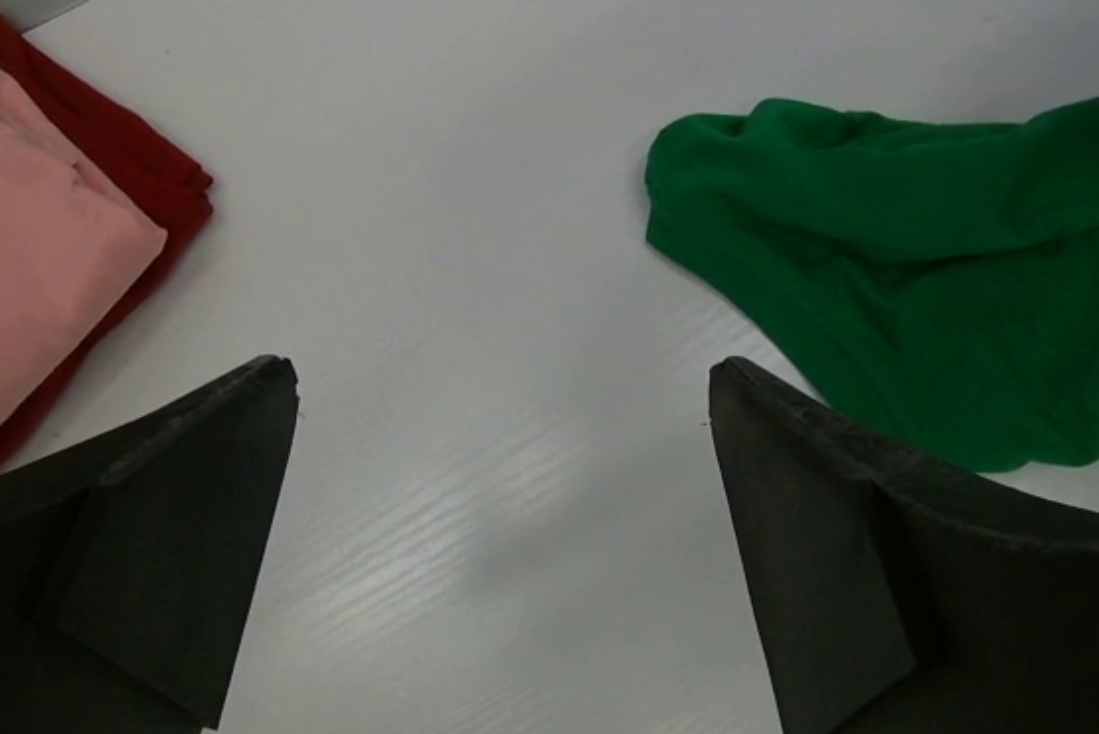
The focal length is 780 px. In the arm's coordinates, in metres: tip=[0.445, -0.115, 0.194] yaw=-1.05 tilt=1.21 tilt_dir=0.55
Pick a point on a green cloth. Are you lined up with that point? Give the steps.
Green cloth: at (953, 275)
Where the gripper would land if lowered vertically: (549, 457)
Error right in the image ≈ 0.156 m
Error up in the image ≈ 0.063 m
Image right, in the arm's axes = (cos(yaw), sin(yaw)) = (cos(-1.05), sin(-1.05)) = (0.498, -0.867)
Image up, in the arm's axes = (-sin(yaw), cos(yaw)) = (0.867, 0.498)
Move = error right * image right + error up * image up = 0.156 * (0.498, -0.867) + 0.063 * (0.867, 0.498) = (0.132, -0.104) m
Target = tip + move = (0.445, -0.115) + (0.132, -0.104) = (0.577, -0.219) m
Length of the move = sqrt(0.132^2 + (-0.104)^2) = 0.168 m
Lined up (within 0.02 m)? 0.168 >= 0.02, so no
